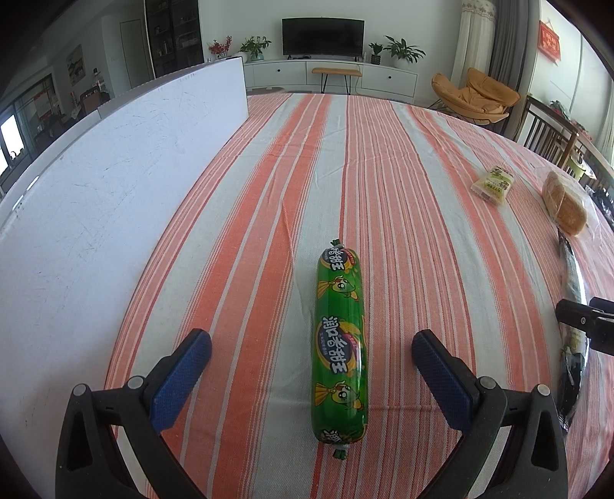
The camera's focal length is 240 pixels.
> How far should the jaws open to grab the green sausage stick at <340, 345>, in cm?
2.2 cm
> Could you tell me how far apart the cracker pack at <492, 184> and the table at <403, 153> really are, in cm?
10.6 cm
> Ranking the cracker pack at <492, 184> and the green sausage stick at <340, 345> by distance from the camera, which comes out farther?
the cracker pack
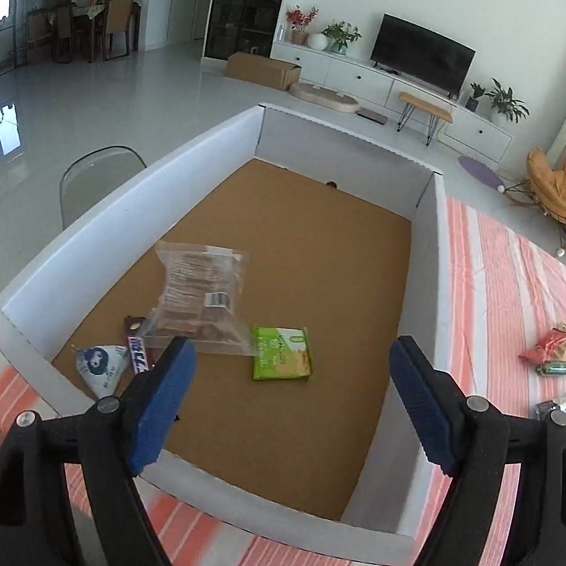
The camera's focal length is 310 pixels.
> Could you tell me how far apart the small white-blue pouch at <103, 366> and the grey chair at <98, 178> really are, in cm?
55.5 cm
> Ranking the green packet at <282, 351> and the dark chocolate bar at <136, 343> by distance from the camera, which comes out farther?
the green packet
